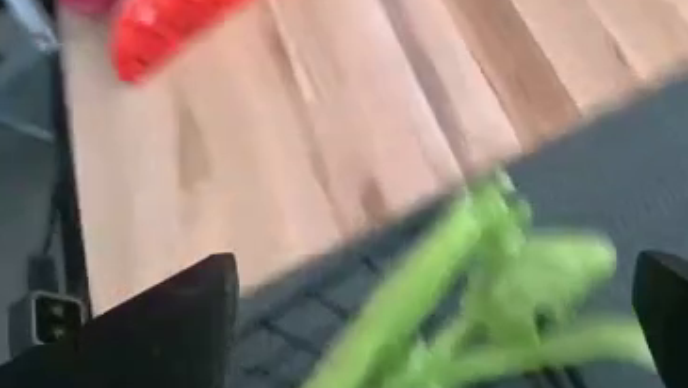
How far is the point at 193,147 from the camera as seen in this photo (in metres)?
0.521

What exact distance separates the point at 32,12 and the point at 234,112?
29.3 centimetres

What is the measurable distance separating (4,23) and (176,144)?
355mm

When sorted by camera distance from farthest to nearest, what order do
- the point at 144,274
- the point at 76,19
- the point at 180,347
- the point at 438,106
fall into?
the point at 76,19 → the point at 144,274 → the point at 438,106 → the point at 180,347

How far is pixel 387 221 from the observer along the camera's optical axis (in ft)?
1.386

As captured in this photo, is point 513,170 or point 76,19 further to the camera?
point 76,19

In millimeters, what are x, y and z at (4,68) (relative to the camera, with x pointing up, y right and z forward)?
(400, -1076, 1994)

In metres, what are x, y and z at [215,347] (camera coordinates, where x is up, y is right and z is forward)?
(-0.024, -0.020, 0.097)

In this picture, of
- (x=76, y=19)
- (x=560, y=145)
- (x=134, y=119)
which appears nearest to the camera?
(x=560, y=145)

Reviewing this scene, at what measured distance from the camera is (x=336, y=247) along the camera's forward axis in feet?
1.417

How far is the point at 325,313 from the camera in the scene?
16.47 inches

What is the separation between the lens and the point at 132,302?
0.086m

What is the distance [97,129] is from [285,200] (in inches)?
9.01

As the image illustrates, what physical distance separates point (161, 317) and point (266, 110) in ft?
1.418

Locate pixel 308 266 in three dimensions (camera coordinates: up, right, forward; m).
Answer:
(-0.051, -0.024, 0.437)

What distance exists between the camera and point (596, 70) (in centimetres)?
39.4

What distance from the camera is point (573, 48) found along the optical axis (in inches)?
15.98

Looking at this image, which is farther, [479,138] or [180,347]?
[479,138]

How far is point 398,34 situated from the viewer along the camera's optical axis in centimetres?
47.2

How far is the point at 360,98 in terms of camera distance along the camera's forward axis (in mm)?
467

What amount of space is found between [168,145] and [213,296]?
462mm

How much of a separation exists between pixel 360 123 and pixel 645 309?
1.209ft

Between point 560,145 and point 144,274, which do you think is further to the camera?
point 144,274
